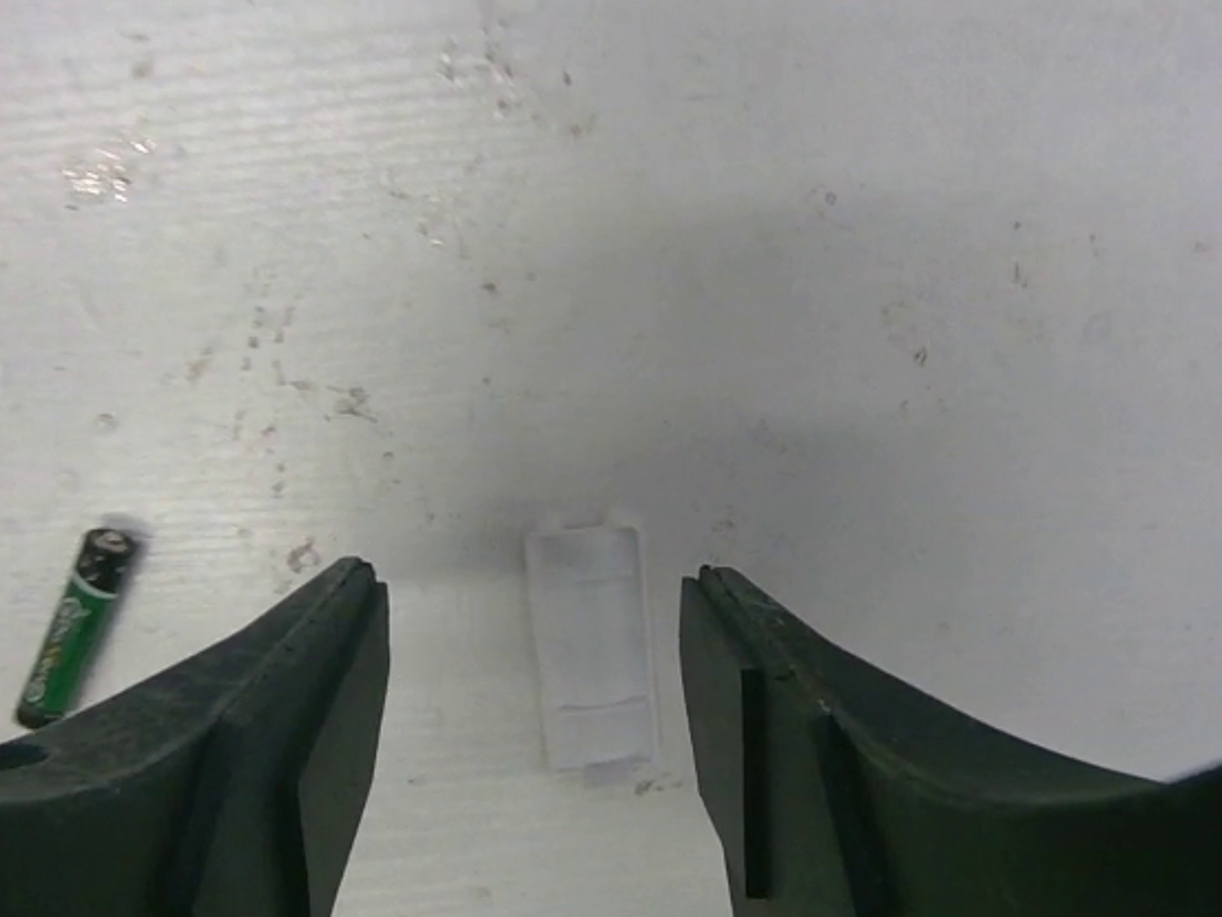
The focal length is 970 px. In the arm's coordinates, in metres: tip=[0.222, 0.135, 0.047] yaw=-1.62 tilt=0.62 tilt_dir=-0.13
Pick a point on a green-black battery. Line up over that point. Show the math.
Green-black battery: at (111, 548)
Where the gripper would land: (521, 492)
Gap right in the picture ~ -0.079 m
Gap up in the picture ~ -0.008 m
Picture right, in the arm's axes = (cos(yaw), sin(yaw)) = (cos(-1.62), sin(-1.62)) = (-0.049, -0.999)
Picture up, in the arm's axes = (-sin(yaw), cos(yaw)) = (0.999, -0.049)
Move = gap right * picture right + gap up * picture up = -0.079 * (-0.049, -0.999) + (-0.008) * (0.999, -0.049) = (-0.004, 0.079) m
Goal = tip + move = (0.222, 0.135) + (-0.004, 0.079) = (0.218, 0.214) m
Length of the move = sqrt((-0.004)**2 + 0.079**2) = 0.079 m
Lined up already (within 0.02 m)? 0.079 >= 0.02, so no
